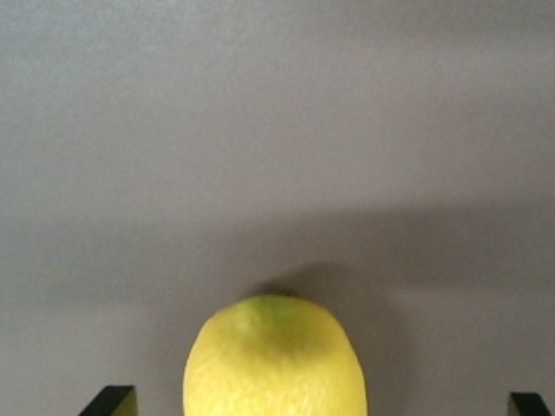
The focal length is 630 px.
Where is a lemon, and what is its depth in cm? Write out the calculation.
Position in the image: (272, 389)
Edge pixels: (183, 407), (366, 407)
Apparent size = 366 - 183 = 183 px
Real size ≈ 6.0 cm
Distance from the camera = focal length · real size / apparent size = 630 · 6.0 / 183 = 20.7 cm
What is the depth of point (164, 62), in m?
0.216
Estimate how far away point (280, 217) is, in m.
0.234
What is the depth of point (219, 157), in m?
0.227
